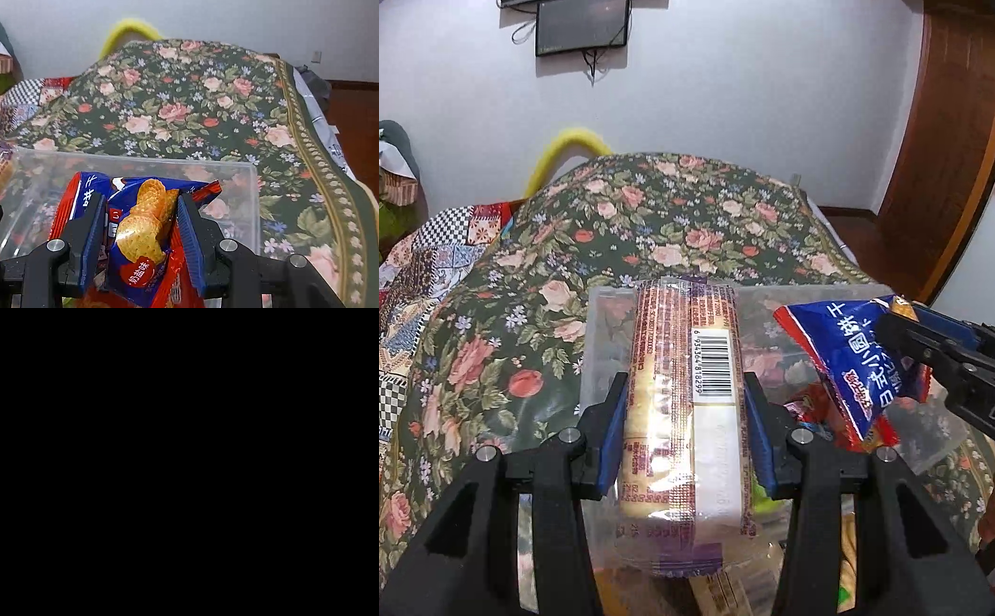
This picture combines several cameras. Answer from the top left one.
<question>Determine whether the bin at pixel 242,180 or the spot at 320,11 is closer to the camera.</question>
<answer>the bin at pixel 242,180</answer>
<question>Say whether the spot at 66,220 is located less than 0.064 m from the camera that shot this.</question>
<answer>no</answer>
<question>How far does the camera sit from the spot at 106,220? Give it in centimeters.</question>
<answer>10.7 cm</answer>
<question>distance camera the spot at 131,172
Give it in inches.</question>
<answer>8.1 in</answer>
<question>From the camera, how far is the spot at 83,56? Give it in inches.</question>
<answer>54.4 in</answer>
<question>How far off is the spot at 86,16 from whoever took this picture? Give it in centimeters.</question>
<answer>119.5 cm</answer>
